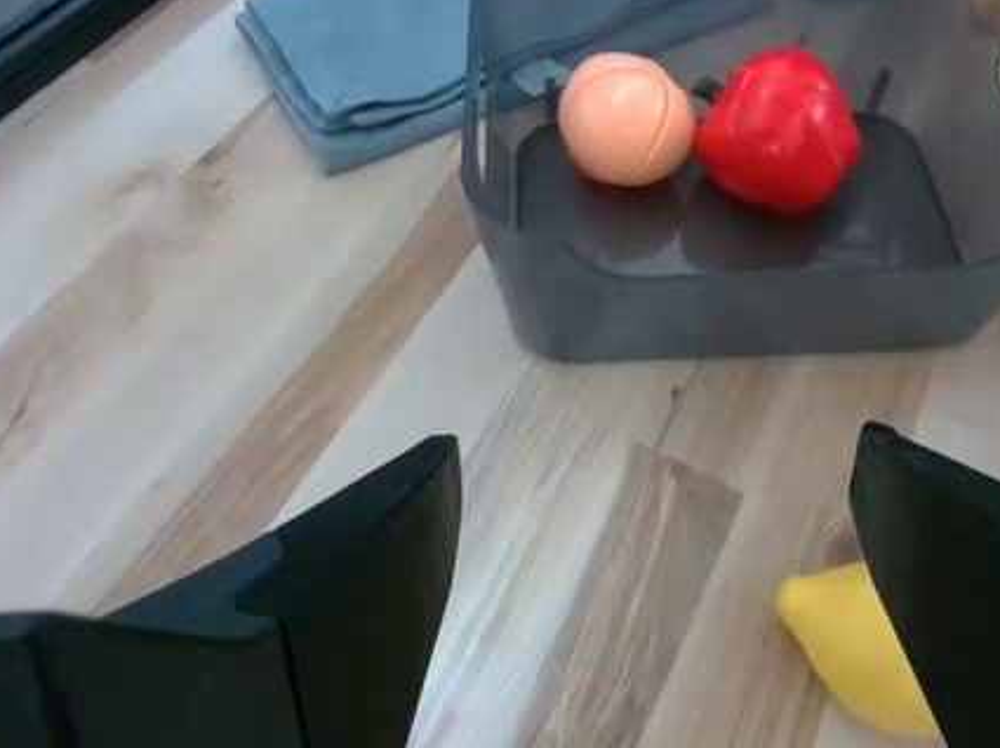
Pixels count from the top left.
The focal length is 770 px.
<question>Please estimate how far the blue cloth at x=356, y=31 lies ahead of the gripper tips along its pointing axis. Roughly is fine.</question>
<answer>Approximately 28 centimetres.</answer>
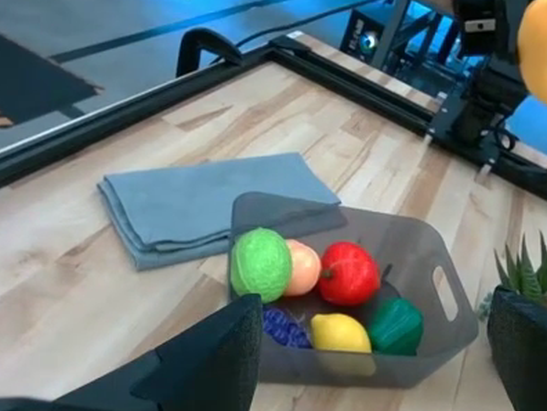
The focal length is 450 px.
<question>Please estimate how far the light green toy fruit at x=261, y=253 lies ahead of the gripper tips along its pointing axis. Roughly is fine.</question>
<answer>Approximately 21 centimetres.</answer>
